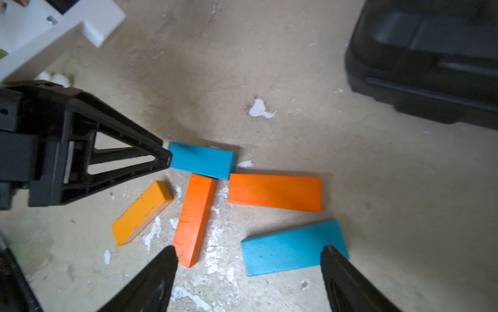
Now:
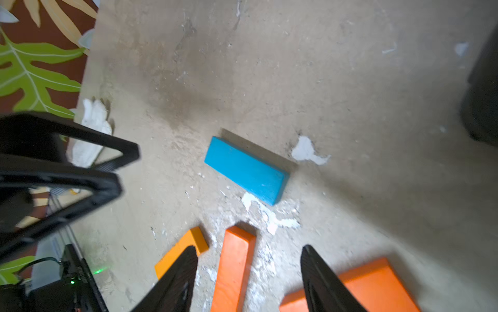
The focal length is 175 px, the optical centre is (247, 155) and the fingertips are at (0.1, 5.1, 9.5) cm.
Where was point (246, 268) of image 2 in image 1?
[207, 203]
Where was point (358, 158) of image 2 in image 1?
[294, 111]
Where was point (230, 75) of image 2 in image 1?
[203, 56]
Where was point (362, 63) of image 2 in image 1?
[297, 51]
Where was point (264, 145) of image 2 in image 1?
[228, 107]
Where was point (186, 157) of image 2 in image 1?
[157, 122]
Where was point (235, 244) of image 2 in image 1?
[198, 184]
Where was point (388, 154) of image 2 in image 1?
[312, 107]
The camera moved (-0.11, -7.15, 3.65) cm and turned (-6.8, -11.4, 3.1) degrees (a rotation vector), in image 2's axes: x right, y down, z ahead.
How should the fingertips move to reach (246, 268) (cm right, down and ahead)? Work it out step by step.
Same point in image 1: (207, 203)
Lens distortion: small
With the camera's turn undone = (207, 203) rotated by (6.8, 11.4, -3.1) degrees = (245, 181)
Shift in y = 181 − 268 = -87 px
Pixels from centre = 181 − 155 = 26 px
Depth = (focal length × move down − pixels from centre × move ahead) / shift = (175 × (-7.15) − 26 × 3.65) / (-87) = (-1251.25 − 94.9) / (-87) = -1346.15 / (-87) = 15.5 cm
Right of the camera ≈ -0.1 cm
Down from the camera ≈ 9.4 cm
From the fingertips = (right, down, depth) − fingertips = (-0.1, 9.4, 15.5) − (0.1, 5.1, 9.5) = (-0.2, 4.3, 6.0) cm
If I closed now, would that point be between the fingertips? no
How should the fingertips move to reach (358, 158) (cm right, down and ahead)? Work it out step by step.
Same point in image 1: (294, 111)
Lens distortion: small
With the camera's turn undone = (294, 111) rotated by (6.8, 11.4, -3.1) degrees = (333, 80)
Shift in y = 80 − 158 = -78 px
Pixels from centre = 80 − 155 = -75 px
Depth = (focal length × move down − pixels from centre × move ahead) / shift = (175 × (-7.15) − (-75) × 3.65) / (-78) = (-1251.25 − (-273.75)) / (-78) = -977.5 / (-78) = 12.5 cm
Right of the camera = (x − centre x) × depth / focal length = (358 − 247) × 12.5 / 175 = 7.9 cm
Down from the camera = (y − centre y) × depth / focal length = (158 − 155) × 12.5 / 175 = 0.2 cm
From the fingertips = (right, down, depth) − fingertips = (7.9, 0.2, 12.5) − (0.1, 5.1, 9.5) = (7.8, -4.9, 3.0) cm
If I closed now, would that point be between the fingertips? no
